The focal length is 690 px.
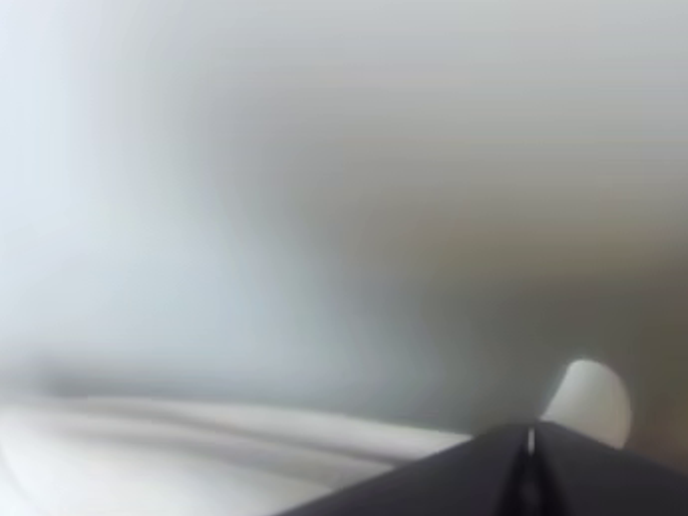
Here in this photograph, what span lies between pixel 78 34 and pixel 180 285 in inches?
10.23

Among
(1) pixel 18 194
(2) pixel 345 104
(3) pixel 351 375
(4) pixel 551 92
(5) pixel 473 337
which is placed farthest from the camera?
(1) pixel 18 194

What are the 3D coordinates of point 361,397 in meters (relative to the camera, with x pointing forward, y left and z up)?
(0.651, -0.015, -0.133)

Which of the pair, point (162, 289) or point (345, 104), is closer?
point (345, 104)

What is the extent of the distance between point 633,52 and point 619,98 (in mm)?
32

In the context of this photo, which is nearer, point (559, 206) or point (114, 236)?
point (559, 206)

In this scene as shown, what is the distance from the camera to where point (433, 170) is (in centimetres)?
47.8

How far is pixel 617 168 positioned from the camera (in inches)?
16.45

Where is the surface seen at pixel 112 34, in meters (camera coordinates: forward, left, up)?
(0.538, 0.205, 0.183)

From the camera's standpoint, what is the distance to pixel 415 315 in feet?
1.842

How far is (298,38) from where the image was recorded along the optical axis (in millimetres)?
466

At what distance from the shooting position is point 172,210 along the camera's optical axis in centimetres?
61.7

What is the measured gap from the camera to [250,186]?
1.835ft

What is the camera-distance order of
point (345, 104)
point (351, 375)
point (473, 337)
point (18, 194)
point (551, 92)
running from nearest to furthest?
point (551, 92), point (345, 104), point (473, 337), point (351, 375), point (18, 194)

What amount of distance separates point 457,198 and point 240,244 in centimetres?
21.2

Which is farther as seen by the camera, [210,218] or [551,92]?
[210,218]

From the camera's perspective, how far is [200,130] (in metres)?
0.551

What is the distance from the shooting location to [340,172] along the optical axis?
51.3cm

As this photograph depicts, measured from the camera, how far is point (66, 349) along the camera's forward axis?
859mm

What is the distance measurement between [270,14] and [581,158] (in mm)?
239

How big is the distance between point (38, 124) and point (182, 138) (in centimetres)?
20.0

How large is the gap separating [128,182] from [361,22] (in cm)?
29.5

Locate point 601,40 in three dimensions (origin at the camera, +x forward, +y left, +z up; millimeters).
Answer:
(377, -150, 133)
